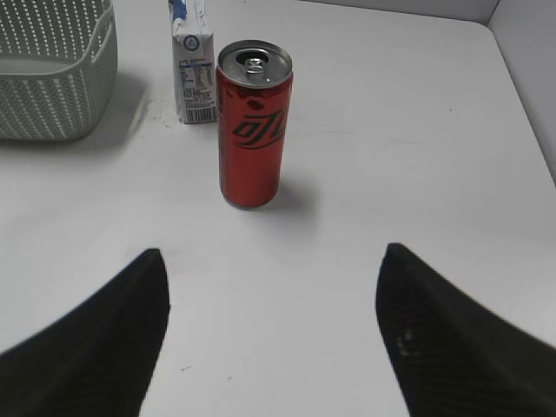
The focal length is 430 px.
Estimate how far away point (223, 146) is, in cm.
33.4
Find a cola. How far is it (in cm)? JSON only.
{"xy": [254, 122], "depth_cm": 29.9}
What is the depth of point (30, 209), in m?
0.371
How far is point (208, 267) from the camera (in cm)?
34.2
